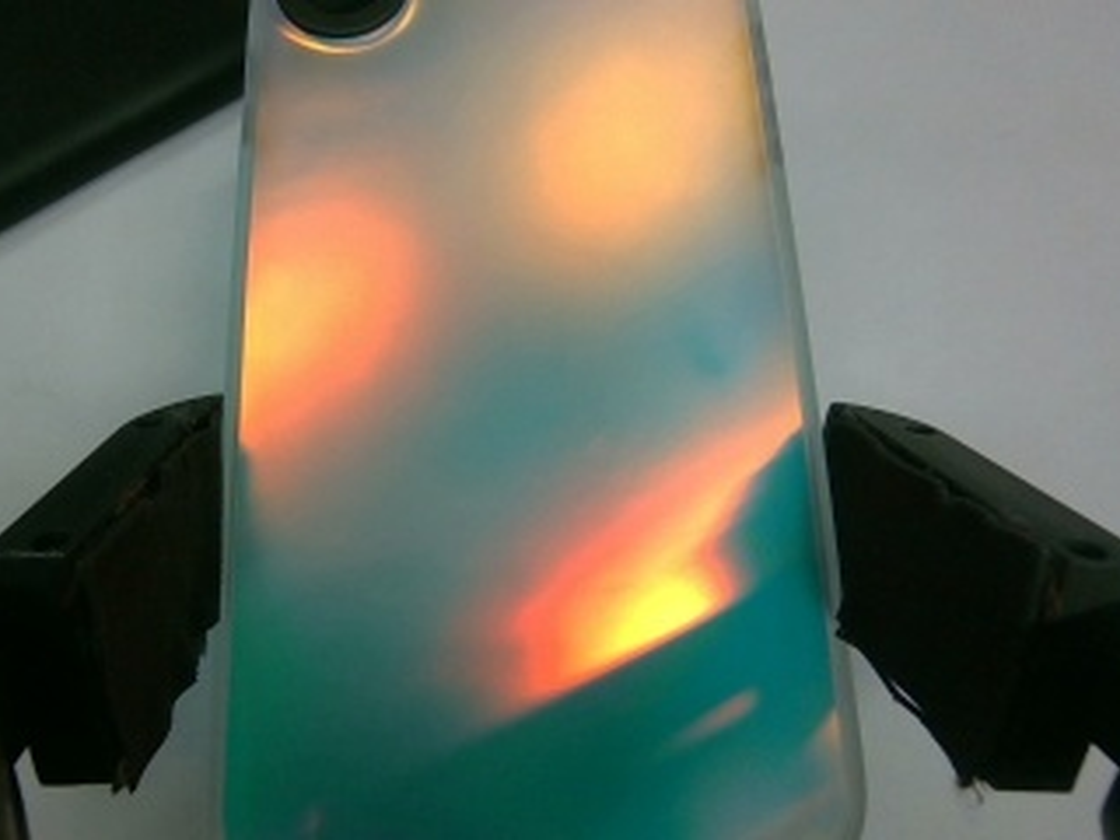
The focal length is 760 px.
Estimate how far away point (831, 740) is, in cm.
7.9
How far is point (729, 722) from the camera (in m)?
0.078
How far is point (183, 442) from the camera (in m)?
0.079
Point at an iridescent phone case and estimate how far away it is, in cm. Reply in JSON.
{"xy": [537, 656], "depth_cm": 7.7}
